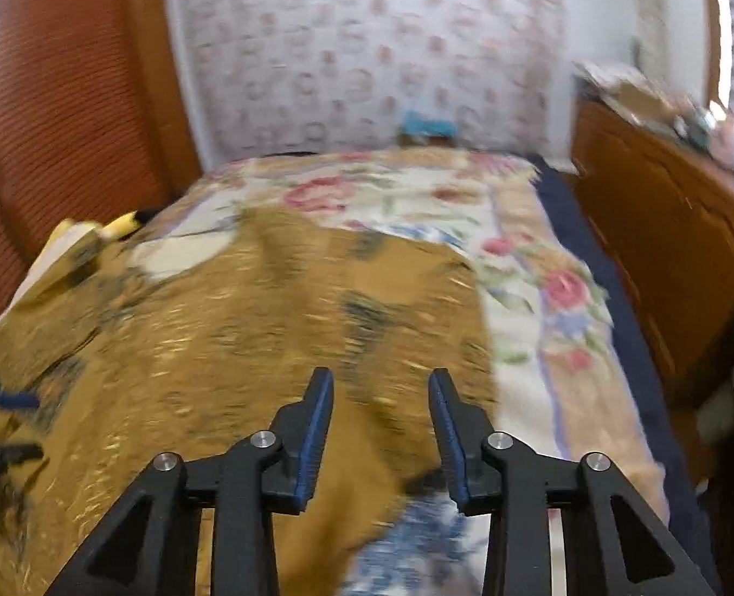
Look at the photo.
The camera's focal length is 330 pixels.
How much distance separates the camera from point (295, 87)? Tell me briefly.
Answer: Roughly 168.9 centimeters from the viewpoint.
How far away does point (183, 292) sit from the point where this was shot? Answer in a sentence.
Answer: Point (183, 292) sits about 28.4 centimeters away.
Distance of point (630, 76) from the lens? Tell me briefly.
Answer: About 98.6 centimeters from the camera.
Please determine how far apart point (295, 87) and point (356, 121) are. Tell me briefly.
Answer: approx 44.4 centimeters
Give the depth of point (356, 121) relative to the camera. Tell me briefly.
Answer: Depth: 180.5 centimeters.
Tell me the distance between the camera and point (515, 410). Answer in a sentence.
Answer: It's 43.6 centimeters away.
